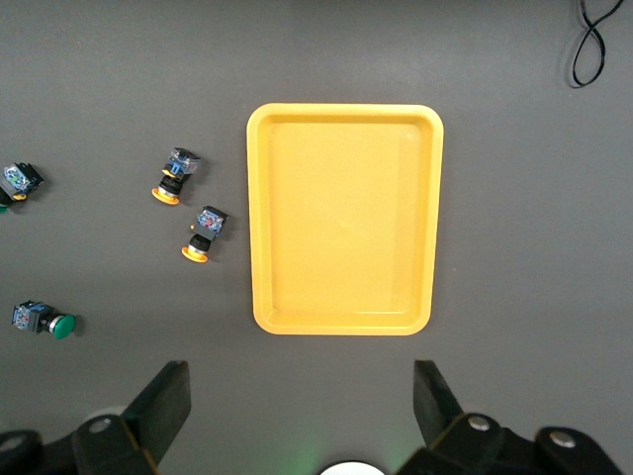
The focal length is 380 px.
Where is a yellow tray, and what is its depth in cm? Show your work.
Location: (343, 175)
Edges: (345, 105), (345, 333)
Size in pixels = 333 − 105 = 228 px
Physical size ≈ 33.0 cm
Depth = focal length × physical size / size in pixels = 380 × 33.0 / 228 = 55.0 cm
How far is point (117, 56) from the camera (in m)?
0.526
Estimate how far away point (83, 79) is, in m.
0.534
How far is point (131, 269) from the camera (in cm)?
59.7
